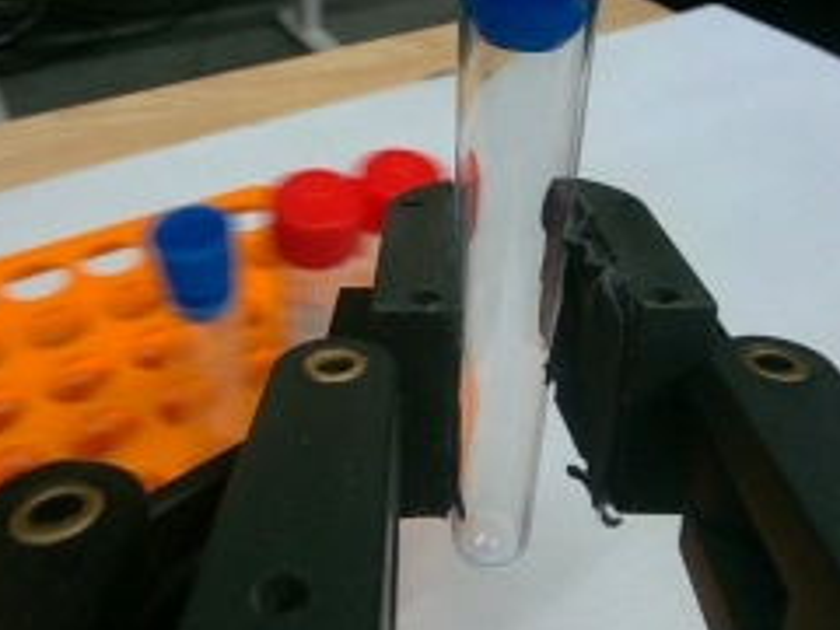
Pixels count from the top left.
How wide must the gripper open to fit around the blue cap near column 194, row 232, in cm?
The blue cap near column 194, row 232: about 1.3 centimetres.

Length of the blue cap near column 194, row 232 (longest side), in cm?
around 2.2 centimetres

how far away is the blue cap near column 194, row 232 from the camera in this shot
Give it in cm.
It's 14.4 centimetres away.

